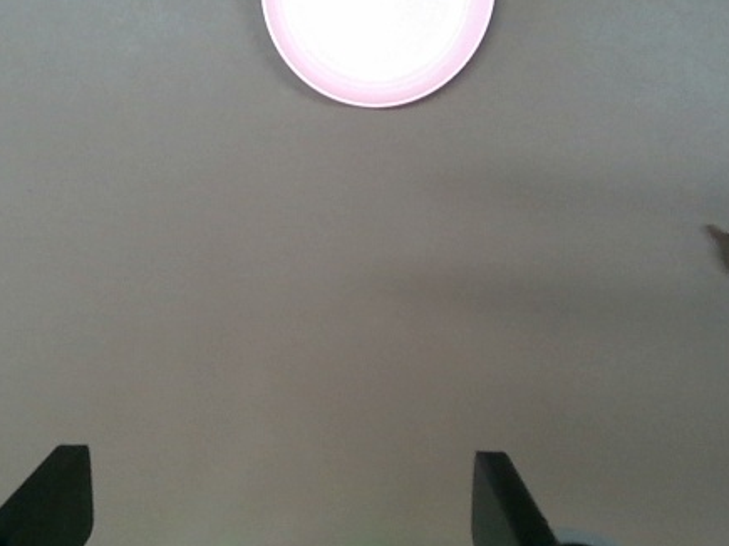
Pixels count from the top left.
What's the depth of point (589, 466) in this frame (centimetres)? About 70.5 cm.
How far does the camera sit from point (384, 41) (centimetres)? 56.6 cm, roughly.
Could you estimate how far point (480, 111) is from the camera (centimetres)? Roughly 59.5 cm.
